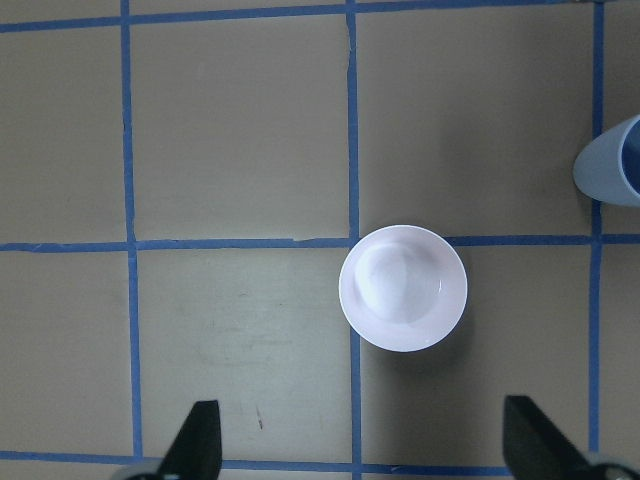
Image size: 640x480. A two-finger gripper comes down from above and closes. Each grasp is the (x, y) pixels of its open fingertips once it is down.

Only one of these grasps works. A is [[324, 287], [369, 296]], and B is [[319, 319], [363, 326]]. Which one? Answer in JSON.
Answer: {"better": "A", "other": "finger_hits_object"}

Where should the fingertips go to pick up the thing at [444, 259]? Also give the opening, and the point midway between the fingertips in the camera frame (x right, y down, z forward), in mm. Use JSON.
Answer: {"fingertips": [[414, 364], [422, 298]], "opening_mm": 68, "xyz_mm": [97, 90, 466]}

